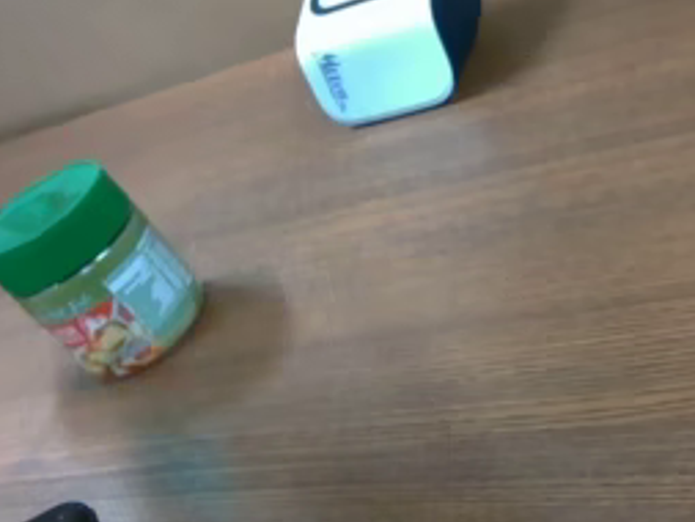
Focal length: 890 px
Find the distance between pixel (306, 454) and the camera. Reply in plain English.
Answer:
The camera is 344 mm from pixel (306, 454).
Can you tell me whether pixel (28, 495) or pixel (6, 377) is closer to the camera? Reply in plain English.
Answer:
Looks like pixel (28, 495).
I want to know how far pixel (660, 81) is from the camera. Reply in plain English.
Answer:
Estimated at 403 mm.
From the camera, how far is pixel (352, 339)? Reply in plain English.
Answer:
It's 380 mm away.
